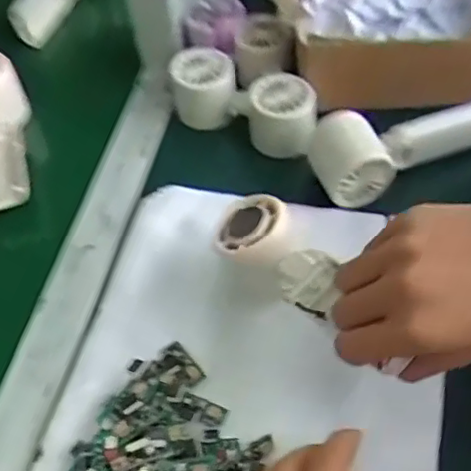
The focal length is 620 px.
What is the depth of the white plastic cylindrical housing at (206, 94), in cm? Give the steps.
Edge pixels: (202, 47), (202, 130)
Real size: about 7.7 cm
Apparent size = 130 - 47 = 83 px
Distance = focal length * real size / apparent size = 620 * 7.7 / 83 = 57.5 cm
